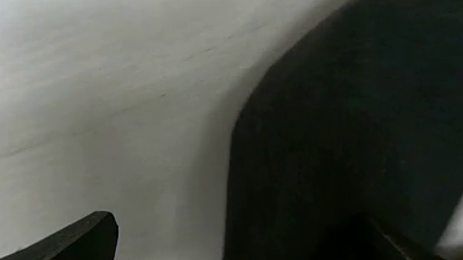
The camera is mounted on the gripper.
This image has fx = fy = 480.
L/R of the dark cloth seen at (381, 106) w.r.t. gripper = right
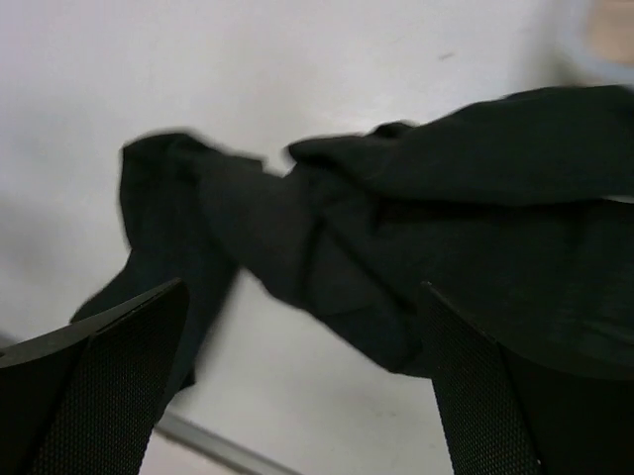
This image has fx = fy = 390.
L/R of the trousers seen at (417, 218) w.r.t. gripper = right
